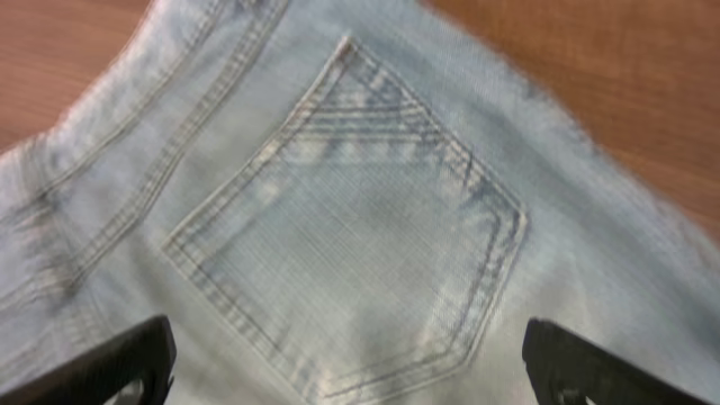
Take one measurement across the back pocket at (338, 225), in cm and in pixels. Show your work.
Physical span ≈ 13.0 cm
Edge pixels: (261, 150), (470, 355)
Span in pixels = √((470 − 261)² + (355 − 150)²) = 293 px
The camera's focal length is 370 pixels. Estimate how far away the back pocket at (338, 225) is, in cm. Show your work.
Distance = focal length × physical span ÷ span in pixels = 370 × 13.0 ÷ 293 = 16.4 cm
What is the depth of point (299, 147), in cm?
17.2
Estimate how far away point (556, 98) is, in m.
0.149
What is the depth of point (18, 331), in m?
0.197
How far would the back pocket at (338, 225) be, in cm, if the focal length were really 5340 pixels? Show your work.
Distance = focal length × physical span ÷ span in pixels = 5340 × 13.0 ÷ 293 = 236.9 cm
